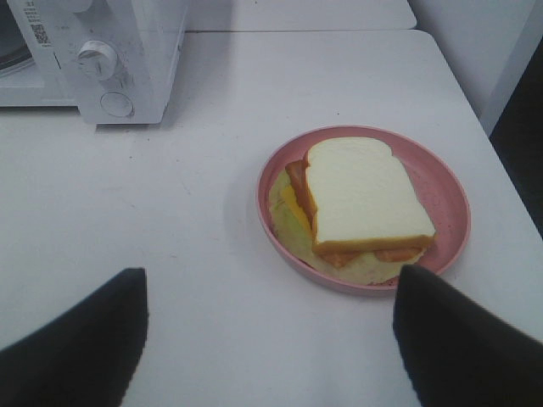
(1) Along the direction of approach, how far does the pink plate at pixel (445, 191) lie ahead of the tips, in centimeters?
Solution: The pink plate at pixel (445, 191): 31.1 centimeters.
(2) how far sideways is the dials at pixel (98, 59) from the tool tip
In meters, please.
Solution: From here, 0.167 meters to the left.
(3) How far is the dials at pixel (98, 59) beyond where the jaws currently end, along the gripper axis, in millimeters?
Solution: I'd say 351 millimeters.
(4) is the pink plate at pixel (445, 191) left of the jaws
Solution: No.
